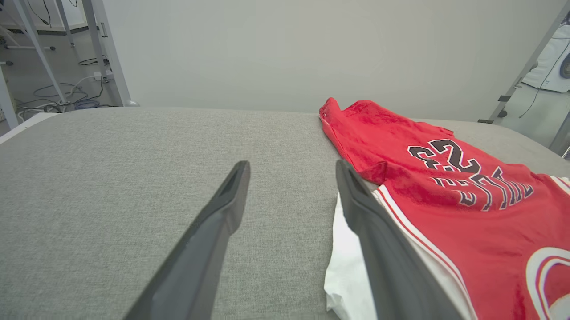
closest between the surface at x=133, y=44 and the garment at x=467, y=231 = The garment at x=467, y=231.
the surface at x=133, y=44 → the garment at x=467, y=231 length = 76.0 centimetres.
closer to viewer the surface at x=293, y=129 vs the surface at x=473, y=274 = The surface at x=473, y=274.
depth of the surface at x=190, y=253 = 6.1 centimetres.
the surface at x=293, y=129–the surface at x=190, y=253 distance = 32.0 centimetres.
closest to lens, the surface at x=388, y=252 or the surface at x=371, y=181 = The surface at x=388, y=252.
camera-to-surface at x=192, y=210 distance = 21.7 centimetres.
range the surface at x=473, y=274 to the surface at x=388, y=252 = 20.8 centimetres.
